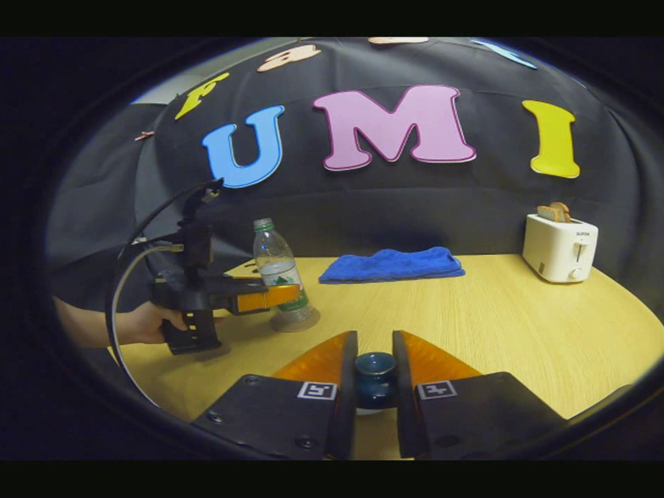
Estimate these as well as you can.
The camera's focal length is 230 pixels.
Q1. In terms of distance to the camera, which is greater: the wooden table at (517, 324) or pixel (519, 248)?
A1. Pixel (519, 248)

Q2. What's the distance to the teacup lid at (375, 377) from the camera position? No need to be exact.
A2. ~89 mm

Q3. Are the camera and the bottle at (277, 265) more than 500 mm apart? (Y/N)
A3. N

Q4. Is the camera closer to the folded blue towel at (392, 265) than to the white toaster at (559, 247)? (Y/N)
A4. N

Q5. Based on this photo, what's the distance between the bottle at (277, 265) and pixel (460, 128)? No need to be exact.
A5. ~538 mm

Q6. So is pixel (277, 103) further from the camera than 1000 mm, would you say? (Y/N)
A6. N

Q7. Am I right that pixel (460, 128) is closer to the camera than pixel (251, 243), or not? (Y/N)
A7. Y

